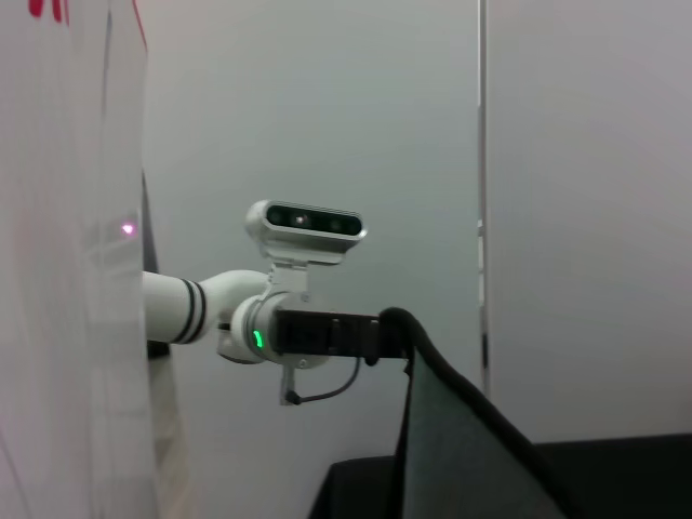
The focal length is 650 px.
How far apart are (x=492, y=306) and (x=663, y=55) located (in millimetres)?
332

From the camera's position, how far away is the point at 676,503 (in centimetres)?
67.0

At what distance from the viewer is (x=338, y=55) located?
27.98 inches

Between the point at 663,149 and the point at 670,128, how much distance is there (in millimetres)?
25

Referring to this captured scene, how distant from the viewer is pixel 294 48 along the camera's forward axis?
0.71 meters

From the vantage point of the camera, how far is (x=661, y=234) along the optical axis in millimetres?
759

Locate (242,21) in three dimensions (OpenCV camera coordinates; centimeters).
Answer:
(-11.7, -25.6, 70.0)

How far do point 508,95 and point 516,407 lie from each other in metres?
0.37

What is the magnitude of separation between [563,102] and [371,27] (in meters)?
0.23

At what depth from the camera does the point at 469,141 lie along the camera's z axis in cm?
73.3

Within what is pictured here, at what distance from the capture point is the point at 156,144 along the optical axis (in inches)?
28.32

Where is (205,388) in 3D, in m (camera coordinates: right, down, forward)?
(-0.173, 0.149, 0.772)

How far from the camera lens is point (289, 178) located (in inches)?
28.84

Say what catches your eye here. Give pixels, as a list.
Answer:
- towel [465, 455]

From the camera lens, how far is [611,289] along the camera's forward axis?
0.77m
